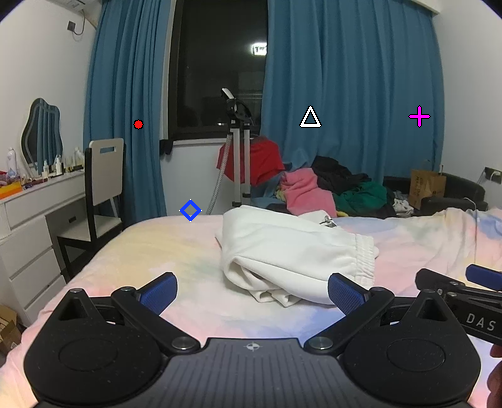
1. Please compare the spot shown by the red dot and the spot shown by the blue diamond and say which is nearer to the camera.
The spot shown by the red dot
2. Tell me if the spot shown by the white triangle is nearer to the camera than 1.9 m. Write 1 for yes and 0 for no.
1
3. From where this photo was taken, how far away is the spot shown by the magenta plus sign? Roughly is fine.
1.3 m
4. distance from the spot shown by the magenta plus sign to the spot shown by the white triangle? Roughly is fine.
0.9 m
